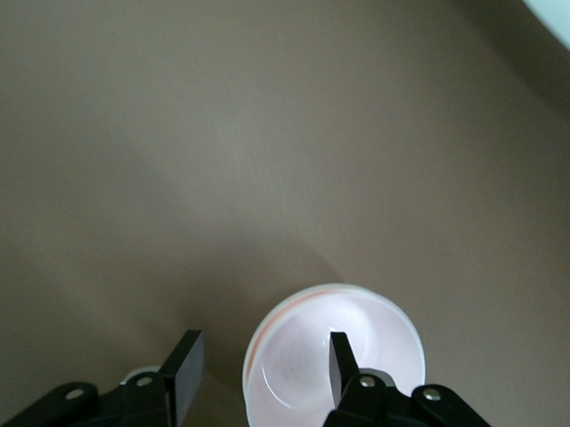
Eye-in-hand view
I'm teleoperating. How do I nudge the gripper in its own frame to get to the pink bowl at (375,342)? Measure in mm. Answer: Go 75 millimeters right, 38 millimeters down and 86 millimeters forward.
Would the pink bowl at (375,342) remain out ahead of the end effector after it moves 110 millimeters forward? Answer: no
